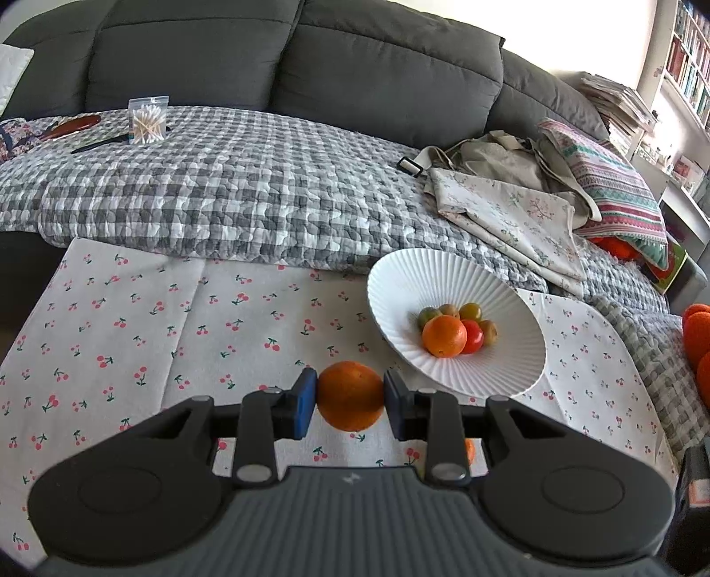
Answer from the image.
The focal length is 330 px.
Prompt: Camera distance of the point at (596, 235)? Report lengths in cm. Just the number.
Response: 57.0

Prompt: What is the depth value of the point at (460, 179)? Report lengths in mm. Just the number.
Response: 587

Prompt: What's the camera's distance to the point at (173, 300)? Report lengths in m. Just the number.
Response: 0.302

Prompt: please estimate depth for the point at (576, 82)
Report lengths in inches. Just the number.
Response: 35.2

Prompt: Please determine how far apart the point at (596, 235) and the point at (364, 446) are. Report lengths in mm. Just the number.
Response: 673

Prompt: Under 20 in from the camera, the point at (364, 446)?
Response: Yes

